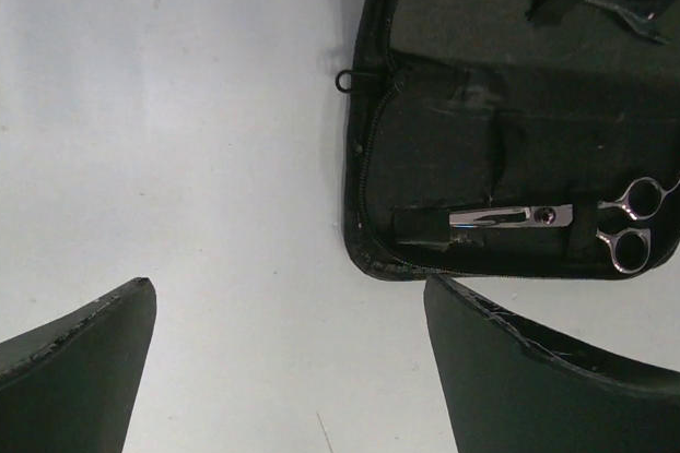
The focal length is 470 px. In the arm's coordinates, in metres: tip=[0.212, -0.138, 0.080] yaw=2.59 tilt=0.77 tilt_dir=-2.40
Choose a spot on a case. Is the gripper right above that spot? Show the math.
Case: at (536, 82)
Where the gripper would land: (250, 251)
Error right in the image ≈ 0.143 m
Error up in the image ≈ 0.081 m
Image right, in the arm's axes = (cos(yaw), sin(yaw)) = (cos(2.59), sin(2.59)) = (-0.852, 0.524)
Image up, in the arm's axes = (-sin(yaw), cos(yaw)) = (-0.524, -0.852)
Move = error right × image right + error up × image up = 0.143 × (-0.852, 0.524) + 0.081 × (-0.524, -0.852) = (-0.164, 0.006) m
Target = tip + move = (0.212, -0.138) + (-0.164, 0.006) = (0.048, -0.132) m
Length of the move = √((-0.164)² + 0.006²) = 0.164 m
Lined up (within 0.02 m)? 0.164 ≥ 0.02, so no
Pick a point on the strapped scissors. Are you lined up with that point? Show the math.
Strapped scissors: at (642, 198)
Where the gripper would land: (250, 251)
Error right in the image ≈ 0.221 m
Error up in the image ≈ 0.021 m
Image right, in the arm's axes = (cos(yaw), sin(yaw)) = (cos(2.59), sin(2.59)) = (-0.852, 0.524)
Image up, in the arm's axes = (-sin(yaw), cos(yaw)) = (-0.524, -0.852)
Move = error right × image right + error up × image up = 0.221 × (-0.852, 0.524) + 0.021 × (-0.524, -0.852) = (-0.199, 0.098) m
Target = tip + move = (0.212, -0.138) + (-0.199, 0.098) = (0.013, -0.040) m
Length of the move = √((-0.199)² + 0.098²) = 0.222 m
Lined up (within 0.02 m)? 0.222 ≥ 0.02, so no
